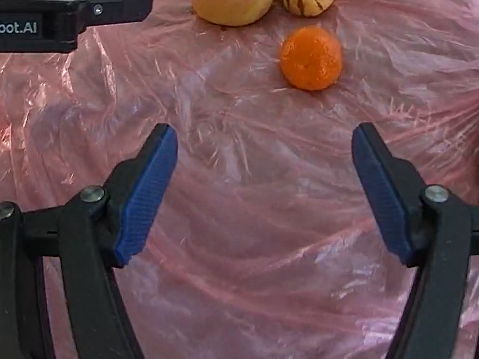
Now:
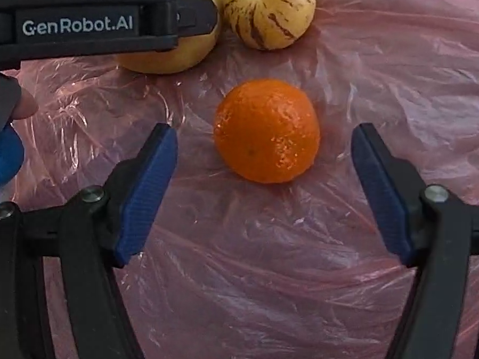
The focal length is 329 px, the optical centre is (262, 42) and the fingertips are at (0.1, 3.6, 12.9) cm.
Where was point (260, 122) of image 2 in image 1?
[313, 49]
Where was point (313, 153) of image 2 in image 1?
[337, 74]
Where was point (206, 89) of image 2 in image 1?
[264, 37]
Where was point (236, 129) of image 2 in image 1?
[297, 52]
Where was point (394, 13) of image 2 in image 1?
[384, 1]
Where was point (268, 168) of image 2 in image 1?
[314, 74]
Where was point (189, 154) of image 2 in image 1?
[257, 74]
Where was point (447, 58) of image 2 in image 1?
[415, 29]
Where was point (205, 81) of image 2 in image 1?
[262, 31]
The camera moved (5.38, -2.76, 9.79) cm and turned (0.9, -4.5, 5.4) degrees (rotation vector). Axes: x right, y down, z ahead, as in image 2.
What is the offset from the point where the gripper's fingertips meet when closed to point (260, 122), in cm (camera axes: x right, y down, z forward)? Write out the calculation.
In image 1: (313, 49)
Lens distortion: small
With the camera's turn undone = (313, 49) rotated by (-0.9, 4.5, -5.4) degrees = (341, 48)
Shift in x = 341 − 260 = 81 px
Pixels from centre = 341 − 262 = 79 px
Depth = (focal length × move right − pixels from centre × move ahead) / shift = (329 × 5.38 − 79 × 9.79) / 81 = (1770.02 − 773.41) / 81 = 996.61 / 81 = 12.3 cm
Right of the camera = (x − centre x) × depth / focal length = (260 − 262) × 12.3 / 329 = -0.1 cm
Down from the camera = (y − centre y) × depth / focal length = (122 − 42) × 12.3 / 329 = 3.0 cm
Offset = (right, down, depth) − fingertips = (-0.1, 3.0, 12.3) − (0.1, 3.6, 12.9) = (-0.2, -0.6, -0.6) cm
Between the fingers? yes
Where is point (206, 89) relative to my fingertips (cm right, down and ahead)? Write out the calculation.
In image 1: (264, 37)
Lens distortion: small
With the camera's turn undone = (264, 37) rotated by (-0.9, 4.5, -5.4) degrees = (290, 41)
Shift in x = 290 − 206 = 84 px
Pixels from centre = 290 − 262 = 28 px
Depth = (focal length × move right − pixels from centre × move ahead) / shift = (329 × 5.38 − 28 × 9.79) / 84 = (1770.02 − 274.12) / 84 = 1495.9 / 84 = 17.8 cm
Right of the camera = (x − centre x) × depth / focal length = (206 − 262) × 17.8 / 329 = -3.0 cm
Down from the camera = (y − centre y) × depth / focal length = (89 − 42) × 17.8 / 329 = 2.5 cm
Offset = (right, down, depth) − fingertips = (-3.0, 2.5, 17.8) − (0.1, 3.6, 12.9) = (-3.1, -1.1, 4.9) cm
Between the fingers? no
